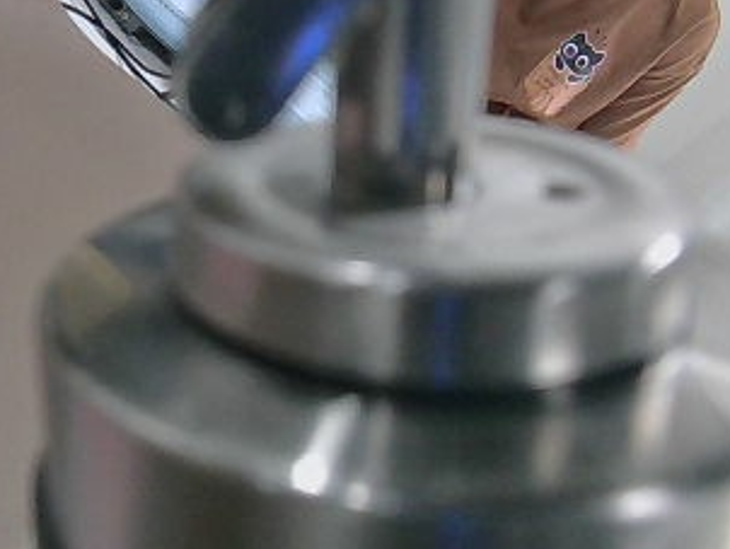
What is the direct line distance between the spot at pixel (537,259) and the spot at pixel (470,71)? Give it in mm. A rough figure will do. Just the number.

37

Does the spot at pixel (649,95) lie farther from the camera than the spot at pixel (470,71)? Write 1 for yes and 0 for no.

1

Checking: how far is the spot at pixel (32,211) from the spot at pixel (687,78)? Give it in mm. A rough figure will do. Just the number.

1272

